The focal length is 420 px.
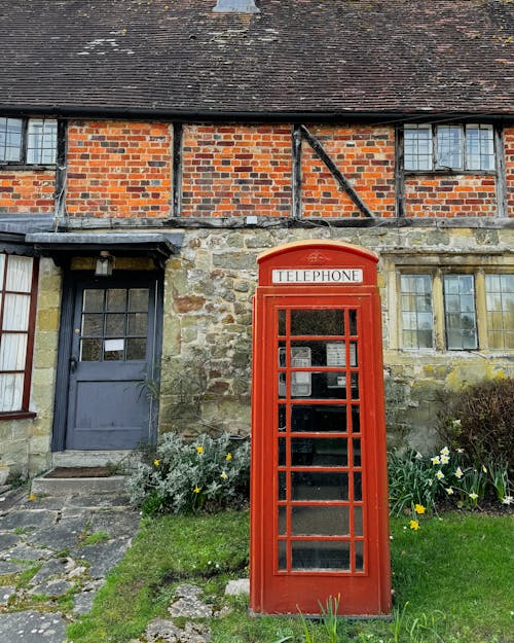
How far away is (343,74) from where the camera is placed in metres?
6.91

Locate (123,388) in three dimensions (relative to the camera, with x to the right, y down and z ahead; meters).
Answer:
(-1.94, 0.97, 6.05)

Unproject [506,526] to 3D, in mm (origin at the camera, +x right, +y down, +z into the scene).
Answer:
(2397, 1967, 3998)

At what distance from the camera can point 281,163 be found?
612 centimetres

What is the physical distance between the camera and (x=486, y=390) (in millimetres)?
5125

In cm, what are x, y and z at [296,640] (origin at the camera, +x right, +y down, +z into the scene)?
(25, 200, 260)

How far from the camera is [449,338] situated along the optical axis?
6.04m

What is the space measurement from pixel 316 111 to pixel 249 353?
363cm

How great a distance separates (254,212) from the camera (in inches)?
239

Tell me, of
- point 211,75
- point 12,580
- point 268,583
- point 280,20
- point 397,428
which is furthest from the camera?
point 280,20

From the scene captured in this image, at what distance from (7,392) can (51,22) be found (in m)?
7.39

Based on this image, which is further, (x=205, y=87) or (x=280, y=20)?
(x=280, y=20)

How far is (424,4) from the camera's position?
8.86 metres

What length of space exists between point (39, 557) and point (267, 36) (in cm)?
879

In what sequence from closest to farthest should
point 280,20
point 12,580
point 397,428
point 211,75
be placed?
point 12,580, point 397,428, point 211,75, point 280,20

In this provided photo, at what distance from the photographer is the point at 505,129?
6191 millimetres

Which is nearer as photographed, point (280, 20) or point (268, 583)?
point (268, 583)

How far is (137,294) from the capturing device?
20.5 feet

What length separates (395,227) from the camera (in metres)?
6.00

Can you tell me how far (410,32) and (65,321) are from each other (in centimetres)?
822

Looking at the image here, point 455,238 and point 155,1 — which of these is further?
point 155,1

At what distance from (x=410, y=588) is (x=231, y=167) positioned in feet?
17.9

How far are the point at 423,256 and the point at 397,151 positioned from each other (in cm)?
162
